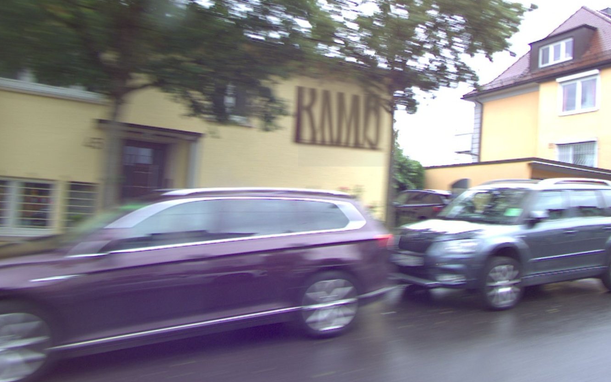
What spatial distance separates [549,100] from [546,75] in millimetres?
1162

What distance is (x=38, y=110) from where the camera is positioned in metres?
9.71

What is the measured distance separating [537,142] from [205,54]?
2013 cm

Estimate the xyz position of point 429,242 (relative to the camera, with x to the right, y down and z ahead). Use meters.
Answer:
(1.59, 0.63, 5.86)

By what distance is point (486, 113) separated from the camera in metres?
26.6

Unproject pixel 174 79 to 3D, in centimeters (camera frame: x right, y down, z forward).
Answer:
(-197, -160, 673)

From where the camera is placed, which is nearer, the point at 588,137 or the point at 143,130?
the point at 143,130

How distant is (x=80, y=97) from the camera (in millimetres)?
10044

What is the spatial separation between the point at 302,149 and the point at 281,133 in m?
0.73

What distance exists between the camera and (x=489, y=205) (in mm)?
7825

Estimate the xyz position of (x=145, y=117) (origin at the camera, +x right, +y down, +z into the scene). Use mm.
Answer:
(-3790, -1672, 10698)

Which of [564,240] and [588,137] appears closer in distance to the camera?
[564,240]

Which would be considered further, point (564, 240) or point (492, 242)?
point (564, 240)

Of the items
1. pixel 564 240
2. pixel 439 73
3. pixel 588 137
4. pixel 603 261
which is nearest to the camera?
pixel 564 240

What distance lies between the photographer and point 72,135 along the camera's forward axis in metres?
10.0

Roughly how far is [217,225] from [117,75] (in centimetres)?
352

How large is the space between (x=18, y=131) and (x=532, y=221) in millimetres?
9870

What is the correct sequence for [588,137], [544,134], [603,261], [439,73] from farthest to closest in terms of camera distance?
[544,134]
[588,137]
[439,73]
[603,261]

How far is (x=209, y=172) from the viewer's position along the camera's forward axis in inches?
449

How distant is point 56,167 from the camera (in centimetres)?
989

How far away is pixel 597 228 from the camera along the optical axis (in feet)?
22.2

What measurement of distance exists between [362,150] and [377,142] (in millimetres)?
611

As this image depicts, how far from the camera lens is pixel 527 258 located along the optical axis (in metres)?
6.06
